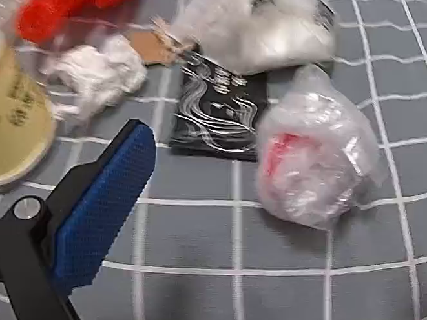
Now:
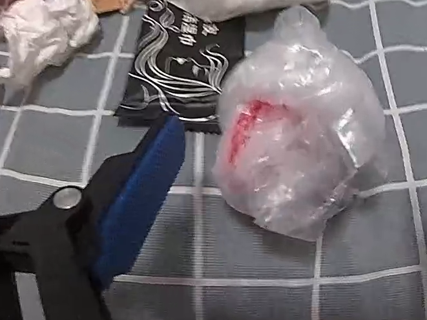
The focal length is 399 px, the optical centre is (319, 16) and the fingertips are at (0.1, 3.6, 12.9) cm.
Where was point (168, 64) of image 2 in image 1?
[208, 108]
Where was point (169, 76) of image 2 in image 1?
[209, 117]
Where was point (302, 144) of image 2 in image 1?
[320, 165]
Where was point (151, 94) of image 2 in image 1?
[195, 131]
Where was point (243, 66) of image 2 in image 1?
[276, 109]
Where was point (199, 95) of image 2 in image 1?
[235, 132]
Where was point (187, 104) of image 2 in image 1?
[225, 138]
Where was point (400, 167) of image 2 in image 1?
[391, 187]
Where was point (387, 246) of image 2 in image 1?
[382, 246]
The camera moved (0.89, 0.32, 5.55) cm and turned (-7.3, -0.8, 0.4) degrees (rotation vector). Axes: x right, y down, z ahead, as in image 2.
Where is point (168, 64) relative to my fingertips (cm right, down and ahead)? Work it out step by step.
Match in image 1: (208, 108)
Lens distortion: noticeable, but triangulation still works here
With the camera's turn undone = (208, 108) rotated by (7.3, 0.8, -0.4) degrees = (217, 56)
Parallax in x = 217 - 168 = 49 px
Pixels from centre = 217 - 319 = -102 px
Depth = (focal length · move right - pixels from centre · move ahead) / parallax = (399 · 0.89 - (-102) · 5.55) / 49 = (355.11 - (-566.1)) / 49 = 921.21 / 49 = 18.8 cm
Right of the camera ≈ -7.5 cm
Down from the camera ≈ 2.4 cm
Offset = (right, down, depth) - fingertips = (-7.5, 2.4, 18.8) - (0.1, 3.6, 12.9) = (-7.6, -1.2, 5.9) cm
Between the fingers? no
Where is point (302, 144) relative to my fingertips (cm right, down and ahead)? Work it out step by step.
Match in image 1: (320, 165)
Lens distortion: too large to triangulate
Depth by eye ≈ 11.7 cm
Right of the camera = (x - centre x) · depth / focal length = (302 - 319) · 11.7 / 399 = -0.5 cm
Down from the camera = (y - centre y) · depth / focal length = (144 - 16) · 11.7 / 399 = 3.8 cm
Offset = (right, down, depth) - fingertips = (-0.5, 3.8, 11.7) - (0.1, 3.6, 12.9) = (-0.6, 0.2, -1.2) cm
Between the fingers? yes
